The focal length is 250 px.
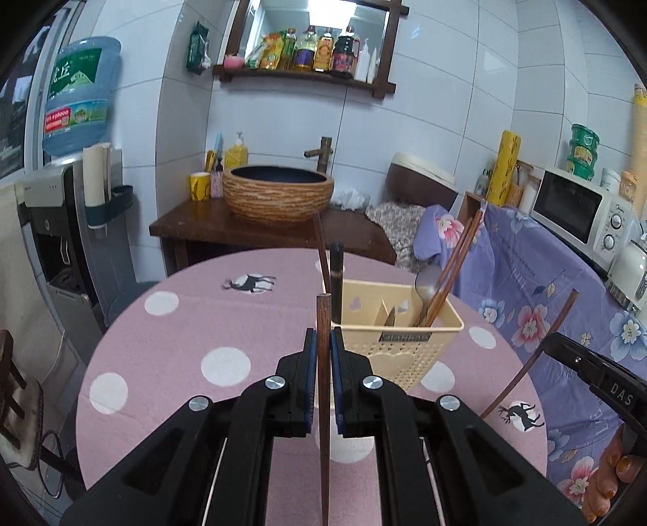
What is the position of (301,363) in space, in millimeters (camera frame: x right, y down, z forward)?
(-9, 35, 91)

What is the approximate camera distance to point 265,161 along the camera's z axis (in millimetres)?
989

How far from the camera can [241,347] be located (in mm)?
344

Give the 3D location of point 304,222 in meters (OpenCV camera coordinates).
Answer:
(-0.062, -0.157, 0.773)

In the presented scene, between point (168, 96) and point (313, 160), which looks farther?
point (313, 160)

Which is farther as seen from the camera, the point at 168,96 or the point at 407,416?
the point at 168,96

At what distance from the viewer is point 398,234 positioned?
0.844 m

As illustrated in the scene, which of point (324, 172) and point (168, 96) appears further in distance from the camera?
point (324, 172)

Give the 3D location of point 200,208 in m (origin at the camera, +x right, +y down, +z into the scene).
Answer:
(-0.446, -0.227, 0.795)

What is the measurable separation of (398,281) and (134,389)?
1.886 feet

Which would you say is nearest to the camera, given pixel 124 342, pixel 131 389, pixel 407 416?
pixel 407 416

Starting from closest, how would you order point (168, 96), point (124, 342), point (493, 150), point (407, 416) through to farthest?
point (407, 416)
point (124, 342)
point (168, 96)
point (493, 150)

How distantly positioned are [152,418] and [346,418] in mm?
292

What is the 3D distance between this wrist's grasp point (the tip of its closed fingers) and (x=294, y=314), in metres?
0.304

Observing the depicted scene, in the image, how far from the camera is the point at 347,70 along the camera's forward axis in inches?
27.44

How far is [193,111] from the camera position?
0.713 metres

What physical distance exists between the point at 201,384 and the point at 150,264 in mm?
735

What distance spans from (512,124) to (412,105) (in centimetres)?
60.9

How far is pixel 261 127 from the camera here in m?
0.908

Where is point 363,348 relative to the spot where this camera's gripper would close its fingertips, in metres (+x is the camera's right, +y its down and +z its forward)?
(0.036, 0.036, 0.087)

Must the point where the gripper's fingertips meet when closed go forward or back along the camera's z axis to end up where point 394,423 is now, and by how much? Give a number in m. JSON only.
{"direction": "back", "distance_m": 0.072}

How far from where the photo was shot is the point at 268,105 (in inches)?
33.78

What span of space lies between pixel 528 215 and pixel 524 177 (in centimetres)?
19.5

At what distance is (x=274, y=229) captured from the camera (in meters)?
0.726

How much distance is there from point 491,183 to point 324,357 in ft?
3.797

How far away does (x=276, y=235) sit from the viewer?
2.249 ft

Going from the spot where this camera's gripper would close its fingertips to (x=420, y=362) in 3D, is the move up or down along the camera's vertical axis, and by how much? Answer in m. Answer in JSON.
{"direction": "down", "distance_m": 0.062}
